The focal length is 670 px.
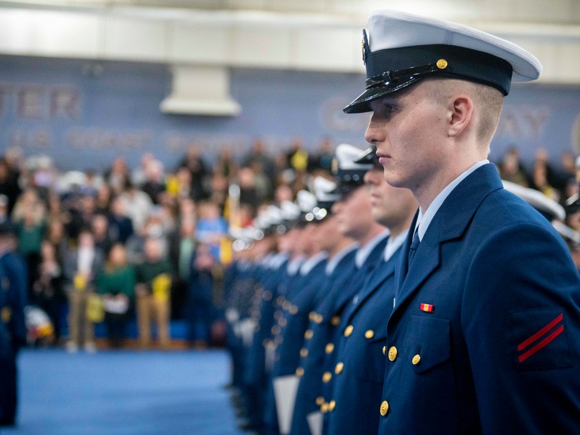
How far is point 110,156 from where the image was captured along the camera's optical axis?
1500cm

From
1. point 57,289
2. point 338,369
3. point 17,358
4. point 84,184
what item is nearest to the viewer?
point 338,369

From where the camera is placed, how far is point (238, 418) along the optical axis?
6254 millimetres

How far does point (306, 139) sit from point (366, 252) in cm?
1288

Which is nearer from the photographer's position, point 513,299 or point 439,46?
point 513,299

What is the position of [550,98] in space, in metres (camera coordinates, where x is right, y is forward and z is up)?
(6.05, 15.63, 2.77)

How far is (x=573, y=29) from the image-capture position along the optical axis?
545 inches

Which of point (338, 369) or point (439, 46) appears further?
point (338, 369)

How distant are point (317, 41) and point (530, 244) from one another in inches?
546

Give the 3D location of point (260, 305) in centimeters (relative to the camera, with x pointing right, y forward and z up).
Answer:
(-24, 543, -71)

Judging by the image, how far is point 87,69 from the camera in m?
14.9

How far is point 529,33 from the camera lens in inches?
493

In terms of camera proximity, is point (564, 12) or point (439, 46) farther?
point (564, 12)

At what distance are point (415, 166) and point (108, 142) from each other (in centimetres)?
1439

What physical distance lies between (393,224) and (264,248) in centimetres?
577

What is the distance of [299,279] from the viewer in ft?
13.3

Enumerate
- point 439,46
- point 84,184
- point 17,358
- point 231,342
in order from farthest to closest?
point 84,184, point 231,342, point 17,358, point 439,46

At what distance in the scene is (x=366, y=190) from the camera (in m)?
3.04

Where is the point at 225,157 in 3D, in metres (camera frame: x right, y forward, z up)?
(-1.31, 13.60, 1.22)

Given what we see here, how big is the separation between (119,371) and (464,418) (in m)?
7.94

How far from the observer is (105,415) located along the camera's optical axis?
6.09m

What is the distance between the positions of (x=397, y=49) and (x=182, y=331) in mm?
10244

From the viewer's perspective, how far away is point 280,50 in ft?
47.5
